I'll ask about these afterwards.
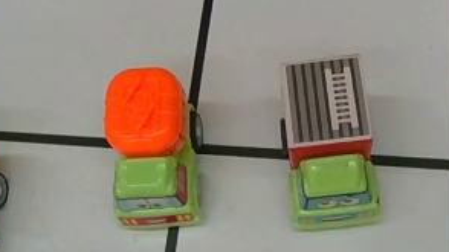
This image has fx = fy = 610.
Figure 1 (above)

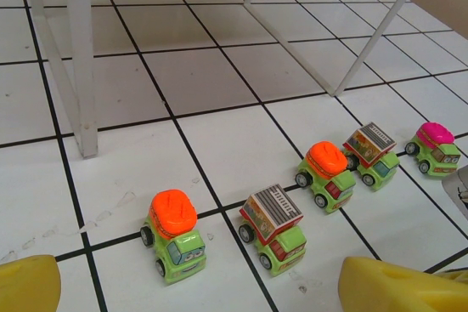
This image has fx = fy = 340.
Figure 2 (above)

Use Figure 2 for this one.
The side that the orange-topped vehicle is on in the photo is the right.
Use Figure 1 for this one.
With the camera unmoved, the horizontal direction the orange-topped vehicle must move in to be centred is right.
